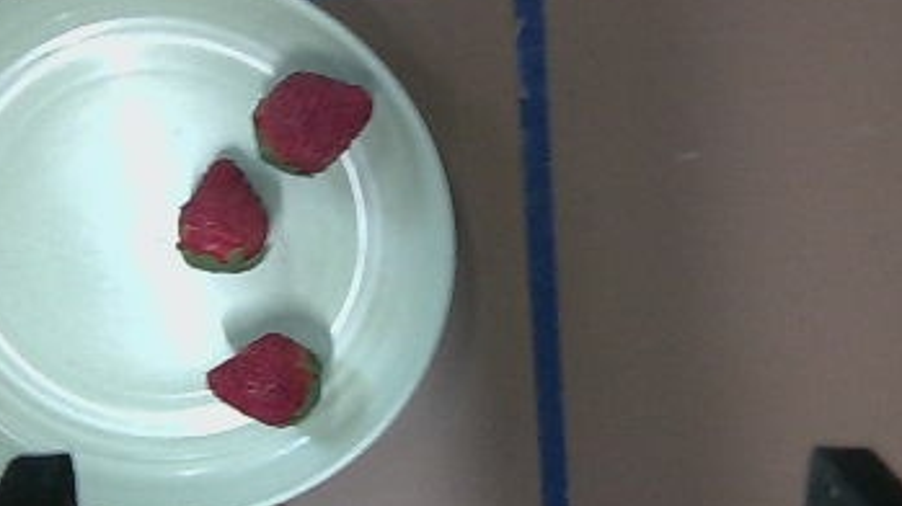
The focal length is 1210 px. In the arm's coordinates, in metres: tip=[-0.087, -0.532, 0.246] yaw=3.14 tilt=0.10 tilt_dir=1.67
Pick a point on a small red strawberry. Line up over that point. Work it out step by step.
Small red strawberry: pixel (270, 380)
Spot straight below the gripper: (397, 96)
Gap right in the image ≈ -0.043 m
Gap up in the image ≈ -0.096 m
Image right, in the arm's axes = (cos(yaw), sin(yaw)) = (cos(3.14), sin(3.14)) = (-1.000, 0.002)
Image up, in the arm's axes = (-sin(yaw), cos(yaw)) = (-0.002, -1.000)
Move = gap right × image right + gap up × image up = -0.043 × (-1.000, 0.002) + (-0.096) × (-0.002, -1.000) = (0.043, 0.096) m
New position = tip + move = (-0.087, -0.532) + (0.043, 0.096) = (-0.044, -0.436) m
Distance to move = √(0.043² + 0.096²) = 0.105 m
Lined up before moving (within 0.02 m)? 0.105 ≥ 0.02, so no
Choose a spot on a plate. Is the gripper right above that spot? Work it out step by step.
Plate: pixel (34, 316)
Spot straight below the gripper: (397, 96)
Gap right in the image ≈ -0.124 m
Gap up in the image ≈ -0.079 m
Image right, in the arm's axes = (cos(yaw), sin(yaw)) = (cos(3.14), sin(3.14)) = (-1.000, 0.002)
Image up, in the arm's axes = (-sin(yaw), cos(yaw)) = (-0.002, -1.000)
Move = gap right × image right + gap up × image up = -0.124 × (-1.000, 0.002) + (-0.079) × (-0.002, -1.000) = (0.124, 0.079) m
New position = tip + move = (-0.087, -0.532) + (0.124, 0.079) = (0.037, -0.453) m
Distance to move = √(0.124² + 0.079²) = 0.147 m
Lined up (within 0.02 m)? 0.147 ≥ 0.02, so no
